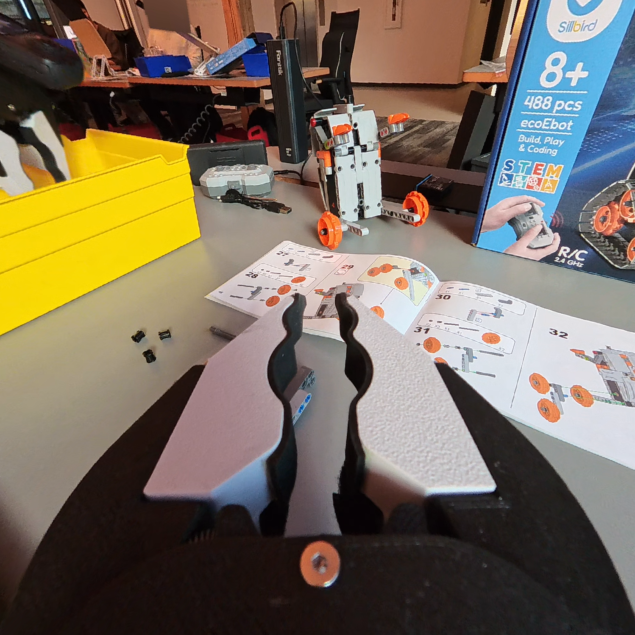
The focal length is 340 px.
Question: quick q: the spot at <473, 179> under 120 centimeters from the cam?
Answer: yes

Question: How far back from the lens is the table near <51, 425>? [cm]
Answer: roughly 22.4 centimeters

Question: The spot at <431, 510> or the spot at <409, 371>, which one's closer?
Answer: the spot at <431, 510>

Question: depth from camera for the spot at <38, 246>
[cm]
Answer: roughly 29.4 centimeters

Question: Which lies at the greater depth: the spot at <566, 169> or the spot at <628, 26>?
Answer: the spot at <566, 169>

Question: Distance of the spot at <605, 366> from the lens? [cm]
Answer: roughly 22.9 centimeters

